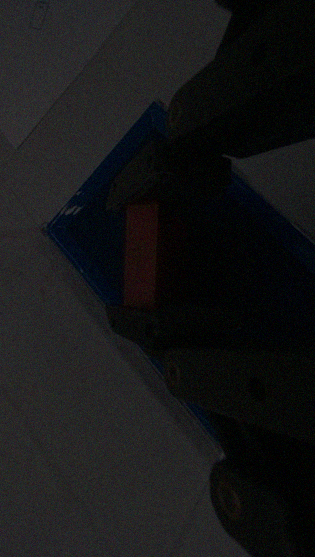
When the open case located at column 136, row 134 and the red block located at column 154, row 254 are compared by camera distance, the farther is the open case.
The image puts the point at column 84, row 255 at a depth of 14.1 cm.
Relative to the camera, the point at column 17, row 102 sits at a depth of 17.5 cm.
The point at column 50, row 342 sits 16.3 cm from the camera.
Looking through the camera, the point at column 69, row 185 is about 16.3 cm away.
